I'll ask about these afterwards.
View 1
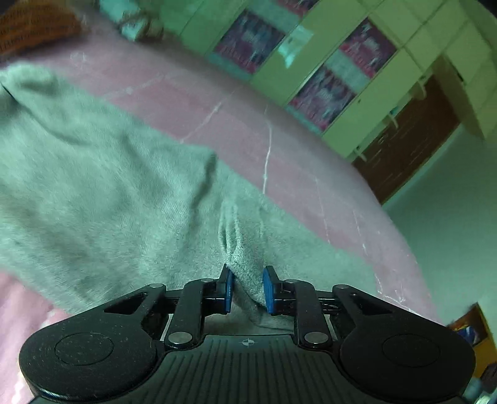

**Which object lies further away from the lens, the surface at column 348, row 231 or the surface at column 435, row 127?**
the surface at column 435, row 127

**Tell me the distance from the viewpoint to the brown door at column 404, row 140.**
213.4 centimeters

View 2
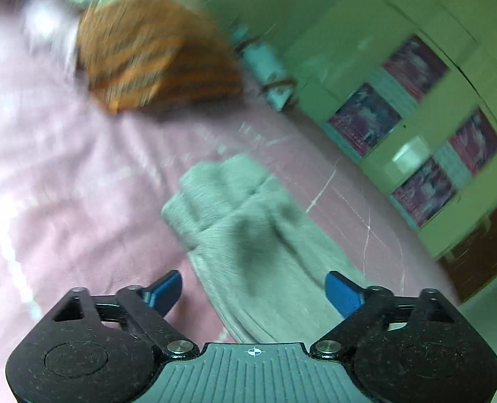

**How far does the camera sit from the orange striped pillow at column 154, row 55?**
26.2 centimeters

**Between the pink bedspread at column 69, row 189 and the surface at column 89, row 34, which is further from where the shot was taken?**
the surface at column 89, row 34

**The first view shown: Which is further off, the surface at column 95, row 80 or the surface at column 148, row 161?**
the surface at column 95, row 80

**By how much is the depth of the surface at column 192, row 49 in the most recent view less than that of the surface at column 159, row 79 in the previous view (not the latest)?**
7.6 centimeters

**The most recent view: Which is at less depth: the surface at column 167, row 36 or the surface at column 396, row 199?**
the surface at column 167, row 36

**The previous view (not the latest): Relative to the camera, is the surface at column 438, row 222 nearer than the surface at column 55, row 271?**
no

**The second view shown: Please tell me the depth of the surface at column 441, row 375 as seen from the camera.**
3.7 centimeters

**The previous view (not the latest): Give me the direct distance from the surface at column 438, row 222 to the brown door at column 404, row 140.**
99.8 centimeters

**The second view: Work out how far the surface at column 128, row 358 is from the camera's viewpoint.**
5.1 centimeters

